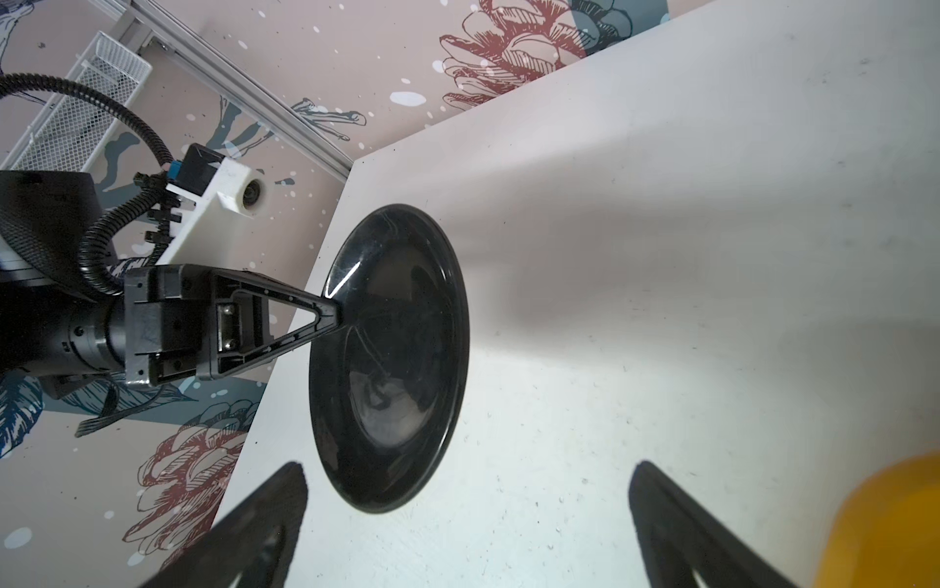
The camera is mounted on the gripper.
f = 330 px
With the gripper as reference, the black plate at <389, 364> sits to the left.
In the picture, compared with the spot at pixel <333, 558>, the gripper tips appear higher.
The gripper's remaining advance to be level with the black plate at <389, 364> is 9 cm.
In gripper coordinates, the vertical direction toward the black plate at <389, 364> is down.
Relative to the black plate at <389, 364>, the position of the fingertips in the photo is lower.
